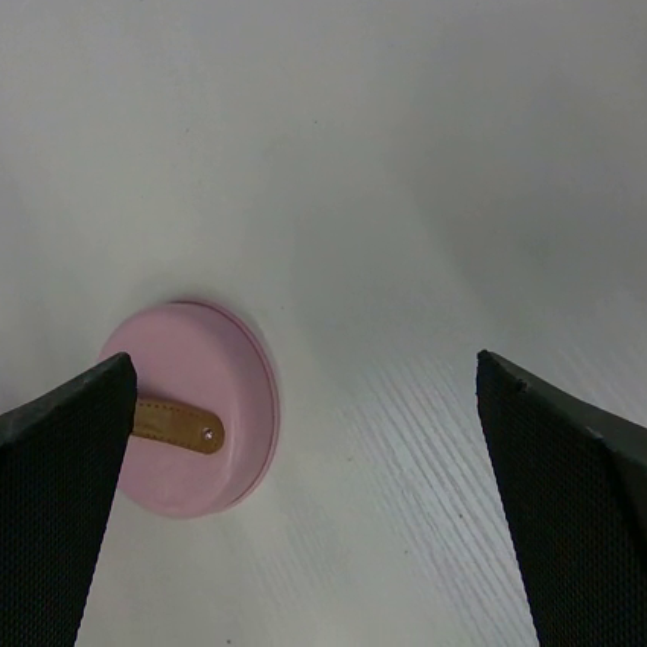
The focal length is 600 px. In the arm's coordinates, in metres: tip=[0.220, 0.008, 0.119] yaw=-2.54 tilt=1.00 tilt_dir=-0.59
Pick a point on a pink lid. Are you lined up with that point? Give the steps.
Pink lid: pixel (195, 353)
Spot straight below the gripper: (433, 340)
Gap right in the picture ≈ -0.104 m
Gap up in the picture ≈ -0.007 m
Picture right, in the arm's axes = (cos(yaw), sin(yaw)) = (cos(-2.54), sin(-2.54)) = (-0.824, -0.566)
Picture up, in the arm's axes = (-sin(yaw), cos(yaw)) = (0.566, -0.824)
Move = gap right × picture right + gap up × picture up = -0.104 × (-0.824, -0.566) + (-0.007) × (0.566, -0.824) = (0.082, 0.065) m
New position = tip + move = (0.220, 0.008) + (0.082, 0.065) = (0.302, 0.073) m
Distance to move = √(0.082² + 0.065²) = 0.105 m
Lined up (within 0.02 m)? 0.105 ≥ 0.02, so no
